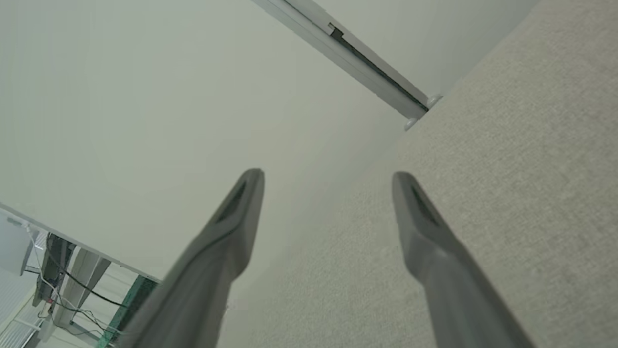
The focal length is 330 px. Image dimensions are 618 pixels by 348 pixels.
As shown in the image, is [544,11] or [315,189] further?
[315,189]

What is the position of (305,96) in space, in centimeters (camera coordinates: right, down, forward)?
(-0.6, -16.8, 70.5)

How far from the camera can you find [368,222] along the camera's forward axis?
356mm

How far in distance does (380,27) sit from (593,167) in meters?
0.51

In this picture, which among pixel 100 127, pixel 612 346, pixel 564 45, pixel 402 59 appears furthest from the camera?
pixel 100 127

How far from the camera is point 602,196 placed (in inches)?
6.27

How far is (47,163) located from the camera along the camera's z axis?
36.19 inches

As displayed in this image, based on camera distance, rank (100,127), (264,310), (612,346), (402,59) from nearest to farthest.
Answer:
1. (612,346)
2. (264,310)
3. (402,59)
4. (100,127)

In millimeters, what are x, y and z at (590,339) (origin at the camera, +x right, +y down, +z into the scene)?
(125, 74, 134)

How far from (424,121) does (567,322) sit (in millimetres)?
286

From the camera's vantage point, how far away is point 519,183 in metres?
0.21

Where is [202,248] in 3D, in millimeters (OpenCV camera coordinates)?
(-25, 17, 79)

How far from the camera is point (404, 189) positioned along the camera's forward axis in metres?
0.09

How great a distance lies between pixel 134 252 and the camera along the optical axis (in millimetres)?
1112

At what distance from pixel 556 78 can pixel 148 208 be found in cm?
100.6

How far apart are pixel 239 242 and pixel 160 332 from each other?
1.10 inches

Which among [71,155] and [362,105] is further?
[71,155]

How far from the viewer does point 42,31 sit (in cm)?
69.2

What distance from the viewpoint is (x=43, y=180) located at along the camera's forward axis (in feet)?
3.15

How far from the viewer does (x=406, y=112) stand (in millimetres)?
702

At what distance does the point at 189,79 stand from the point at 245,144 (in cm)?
18.9

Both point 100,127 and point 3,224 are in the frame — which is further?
point 3,224

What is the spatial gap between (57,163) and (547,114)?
109.6 centimetres
